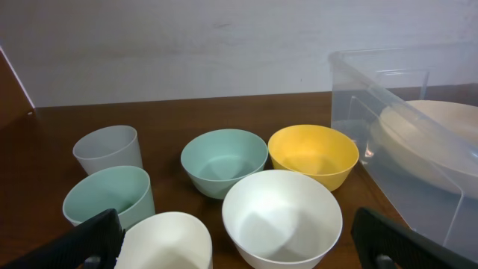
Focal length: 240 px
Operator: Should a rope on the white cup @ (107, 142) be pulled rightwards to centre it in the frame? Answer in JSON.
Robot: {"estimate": "yes"}
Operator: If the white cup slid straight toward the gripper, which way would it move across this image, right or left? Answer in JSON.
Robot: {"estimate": "right"}
